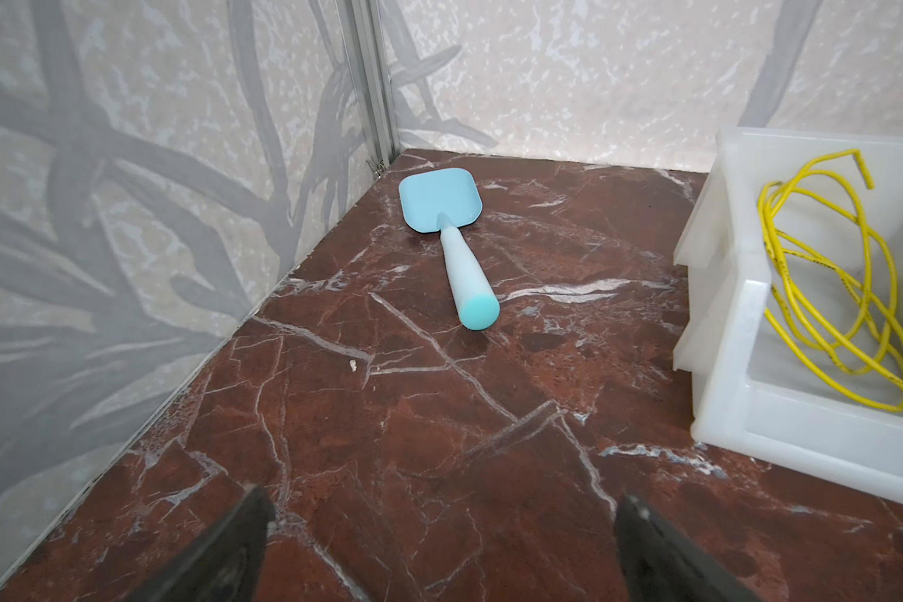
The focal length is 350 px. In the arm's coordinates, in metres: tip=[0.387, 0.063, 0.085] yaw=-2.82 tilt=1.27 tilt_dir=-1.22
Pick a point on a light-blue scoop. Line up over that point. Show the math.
Light-blue scoop: at (440, 200)
Spot straight below the gripper: (454, 585)
Gap right in the picture ≈ -0.001 m
Gap up in the picture ≈ 0.265 m
Picture right, in the arm's axes = (cos(yaw), sin(yaw)) = (cos(-2.82), sin(-2.82)) = (-0.949, -0.316)
Picture up, in the arm's axes = (-sin(yaw), cos(yaw)) = (0.316, -0.949)
Move = gap right × picture right + gap up × picture up = -0.001 × (-0.949, -0.316) + 0.265 × (0.316, -0.949) = (0.085, -0.251) m
Goal = tip + move = (0.387, 0.063) + (0.085, -0.251) = (0.472, -0.188) m
Distance to move = √(0.085² + (-0.251)²) = 0.265 m
Lined up before moving (within 0.02 m)? 0.265 ≥ 0.02, so no
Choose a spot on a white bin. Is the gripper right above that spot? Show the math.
White bin: at (769, 411)
Spot straight below the gripper: (454, 585)
Gap right in the picture ≈ 0.131 m
Gap up in the picture ≈ 0.043 m
Picture right, in the arm's axes = (cos(yaw), sin(yaw)) = (cos(-2.82), sin(-2.82)) = (-0.949, -0.316)
Picture up, in the arm's axes = (-sin(yaw), cos(yaw)) = (0.316, -0.949)
Move = gap right × picture right + gap up × picture up = 0.131 × (-0.949, -0.316) + 0.043 × (0.316, -0.949) = (-0.111, -0.082) m
Goal = tip + move = (0.387, 0.063) + (-0.111, -0.082) = (0.276, -0.019) m
Distance to move = √((-0.111)² + (-0.082)²) = 0.138 m
Lined up (within 0.02 m)? 0.138 ≥ 0.02, so no
